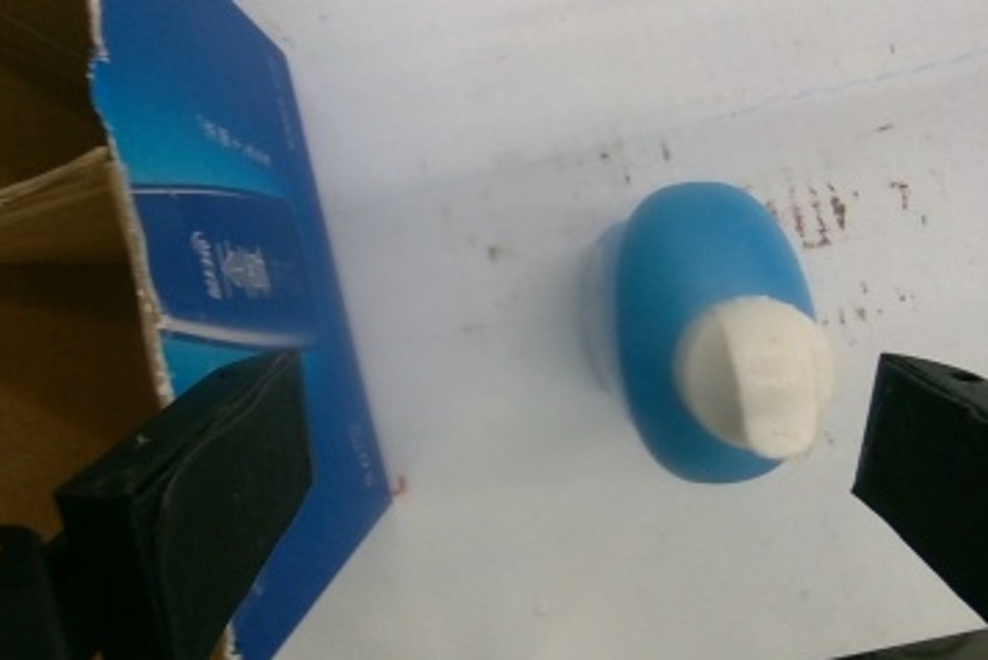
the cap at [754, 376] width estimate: 3 centimeters.
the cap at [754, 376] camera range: 12 centimeters.
